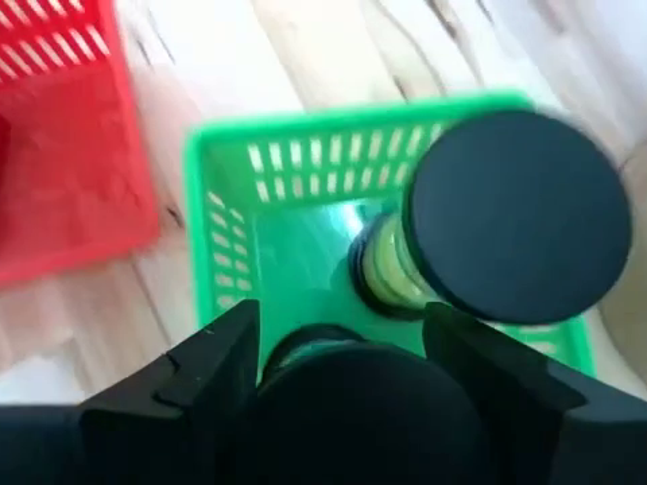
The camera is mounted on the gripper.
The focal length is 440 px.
> please estimate depth for the point at 500,239
about 9 cm
> how far away is the point at 572,23 from the camera in this shot
about 22 cm
> What distance is the point at 163,174 from the camera at?
about 19 cm
> Estimate depth: the point at 630,73.
about 21 cm
> distance the point at 630,73 and the point at 163,174
about 22 cm
